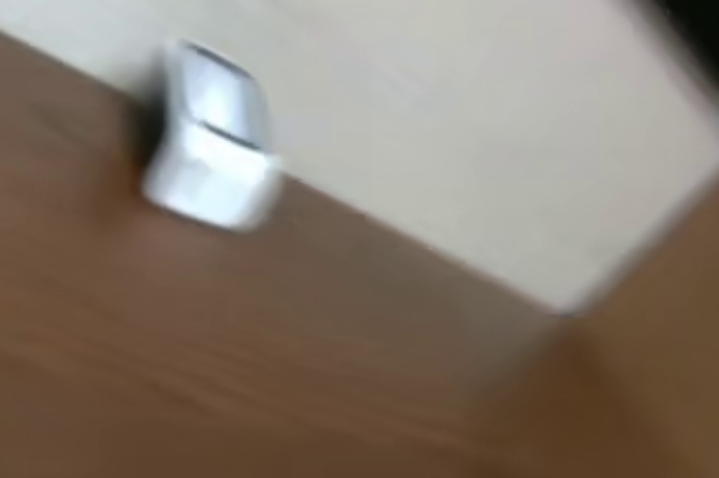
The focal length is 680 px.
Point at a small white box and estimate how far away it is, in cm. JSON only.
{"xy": [212, 177], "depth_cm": 48.8}
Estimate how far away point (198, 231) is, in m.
0.502
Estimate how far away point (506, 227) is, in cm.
91.0
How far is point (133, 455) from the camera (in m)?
0.317
